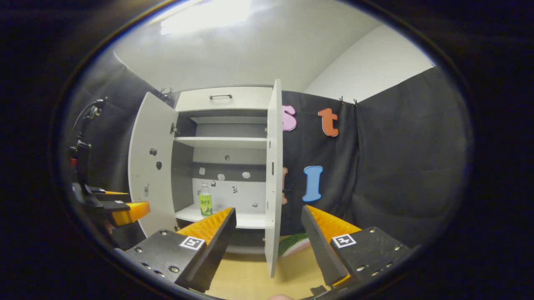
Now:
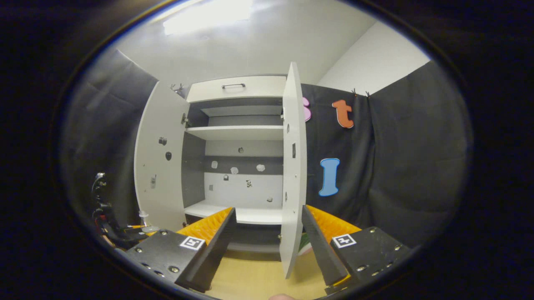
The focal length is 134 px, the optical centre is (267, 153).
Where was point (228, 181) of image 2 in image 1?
[215, 187]
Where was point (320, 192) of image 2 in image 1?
[303, 198]
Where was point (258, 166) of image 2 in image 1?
[243, 174]
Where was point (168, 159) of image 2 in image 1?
[159, 168]
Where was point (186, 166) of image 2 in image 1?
[175, 173]
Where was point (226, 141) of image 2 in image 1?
[213, 148]
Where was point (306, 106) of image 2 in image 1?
[292, 114]
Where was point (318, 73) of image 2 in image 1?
[306, 80]
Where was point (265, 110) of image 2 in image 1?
[251, 120]
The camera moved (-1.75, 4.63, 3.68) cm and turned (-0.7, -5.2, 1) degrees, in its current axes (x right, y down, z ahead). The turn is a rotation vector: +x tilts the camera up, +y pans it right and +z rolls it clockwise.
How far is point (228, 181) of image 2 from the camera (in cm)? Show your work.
In image 1: (215, 187)
Lens distortion: too large to triangulate
Estimated depth: about 76.3 cm
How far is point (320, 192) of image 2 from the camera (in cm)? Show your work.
In image 1: (303, 198)
Lens distortion: too large to triangulate
Estimated depth: about 86.2 cm
